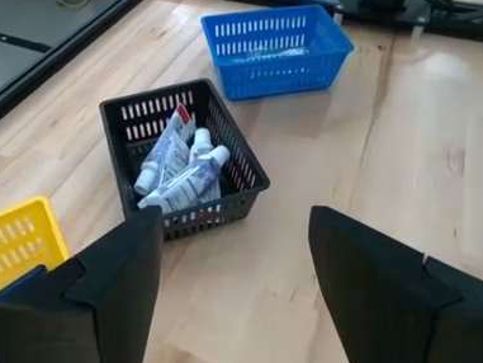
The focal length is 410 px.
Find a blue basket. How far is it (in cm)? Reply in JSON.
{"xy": [275, 43], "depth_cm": 53.7}
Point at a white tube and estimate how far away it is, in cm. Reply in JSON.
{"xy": [165, 163], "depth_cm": 37.6}
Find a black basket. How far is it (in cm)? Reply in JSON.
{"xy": [137, 113], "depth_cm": 41.1}
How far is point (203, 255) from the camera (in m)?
0.33
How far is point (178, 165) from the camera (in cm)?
38.0
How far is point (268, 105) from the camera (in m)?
0.47
